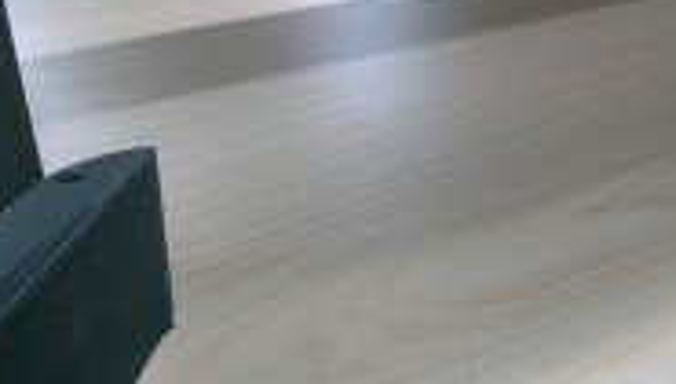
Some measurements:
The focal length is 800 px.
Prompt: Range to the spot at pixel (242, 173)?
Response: roughly 12.2 in

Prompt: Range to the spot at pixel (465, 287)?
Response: roughly 9.7 in

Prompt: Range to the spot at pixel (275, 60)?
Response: roughly 16.0 in

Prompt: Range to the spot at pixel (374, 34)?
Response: roughly 17.1 in

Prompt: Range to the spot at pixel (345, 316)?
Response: roughly 9.4 in

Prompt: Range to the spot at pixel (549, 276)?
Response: roughly 9.8 in

